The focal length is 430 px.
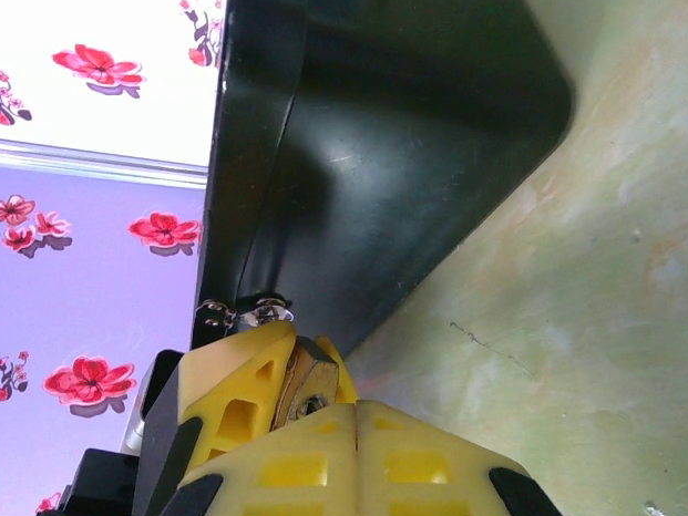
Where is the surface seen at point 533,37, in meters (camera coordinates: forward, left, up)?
(0.116, -0.052, 0.060)

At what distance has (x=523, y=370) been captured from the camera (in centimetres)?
12.1

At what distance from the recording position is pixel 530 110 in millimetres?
102

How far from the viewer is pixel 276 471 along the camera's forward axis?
0.072 m

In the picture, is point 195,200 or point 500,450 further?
point 195,200

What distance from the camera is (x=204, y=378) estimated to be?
12.0 cm

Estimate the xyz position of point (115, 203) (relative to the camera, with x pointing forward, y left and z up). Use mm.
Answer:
(773, 410, 99)

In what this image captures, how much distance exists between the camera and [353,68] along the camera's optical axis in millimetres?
88

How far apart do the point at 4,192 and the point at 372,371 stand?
787mm

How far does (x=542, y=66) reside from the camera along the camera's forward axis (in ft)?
0.355

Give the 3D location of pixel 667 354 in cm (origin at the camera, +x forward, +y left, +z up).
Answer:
(8.4, -6.4, -1.9)

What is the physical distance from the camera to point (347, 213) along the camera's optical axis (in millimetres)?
124

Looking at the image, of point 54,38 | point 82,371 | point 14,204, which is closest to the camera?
point 54,38

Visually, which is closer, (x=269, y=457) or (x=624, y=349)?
(x=269, y=457)

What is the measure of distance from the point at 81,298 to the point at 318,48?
2.429 ft

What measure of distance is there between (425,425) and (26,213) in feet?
2.776

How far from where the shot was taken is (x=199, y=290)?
0.151m

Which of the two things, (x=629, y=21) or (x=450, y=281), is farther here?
(x=450, y=281)

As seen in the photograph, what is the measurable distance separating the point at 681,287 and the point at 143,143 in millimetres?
824

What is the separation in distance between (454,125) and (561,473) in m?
0.089

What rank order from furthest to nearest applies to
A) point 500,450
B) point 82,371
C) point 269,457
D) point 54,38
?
1. point 82,371
2. point 54,38
3. point 500,450
4. point 269,457

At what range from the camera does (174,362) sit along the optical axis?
0.200 metres

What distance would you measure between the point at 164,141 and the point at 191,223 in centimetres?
15.2
